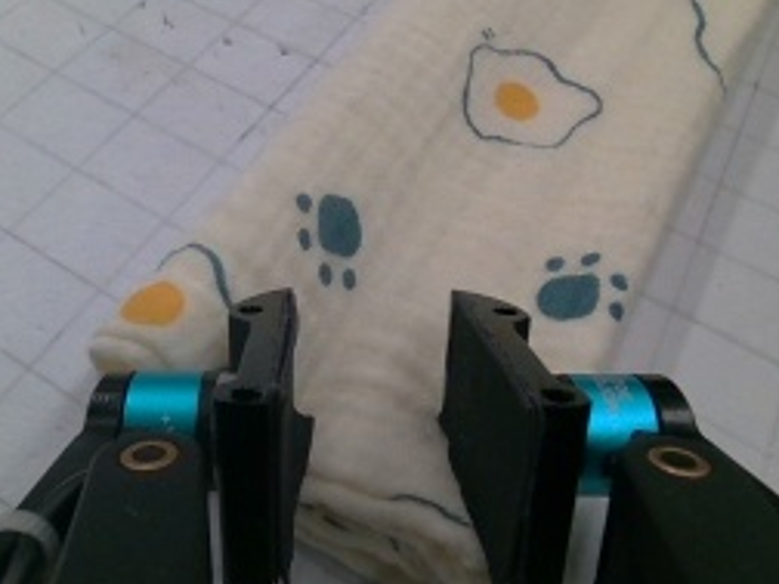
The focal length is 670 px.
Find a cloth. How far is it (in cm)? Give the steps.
Position in the image: (477, 168)
Endpoints: (297, 117), (636, 290)
Span in pixels = sqrt((636 - 297)**2 + (290 - 117)**2) = 381 px
Real span ~ 7.0 cm
Depth = focal length * real span / span in pixels = 670 * 7.0 / 381 = 12.3 cm
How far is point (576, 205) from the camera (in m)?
0.13
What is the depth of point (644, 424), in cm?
7.6
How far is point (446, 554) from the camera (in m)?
0.08
